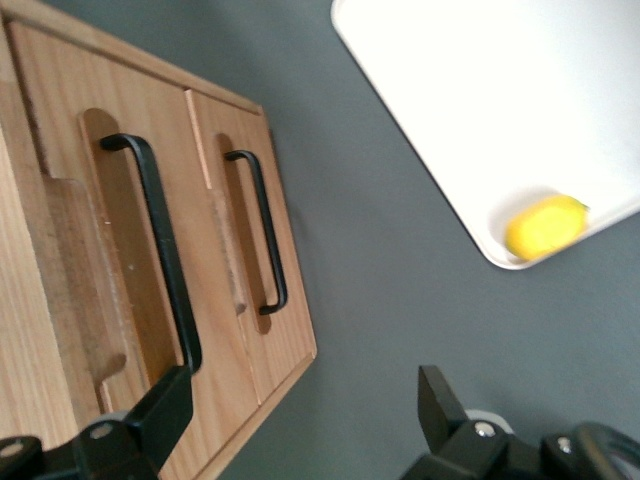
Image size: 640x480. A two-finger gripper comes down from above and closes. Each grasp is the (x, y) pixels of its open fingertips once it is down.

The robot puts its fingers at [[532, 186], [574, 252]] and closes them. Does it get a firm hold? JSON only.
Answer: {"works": true}

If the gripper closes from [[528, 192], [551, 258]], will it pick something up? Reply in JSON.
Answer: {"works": true}

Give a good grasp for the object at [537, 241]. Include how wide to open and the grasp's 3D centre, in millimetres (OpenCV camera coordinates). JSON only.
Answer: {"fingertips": [[523, 198], [559, 252]], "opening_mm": 69, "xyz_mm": [231, -16, 407]}

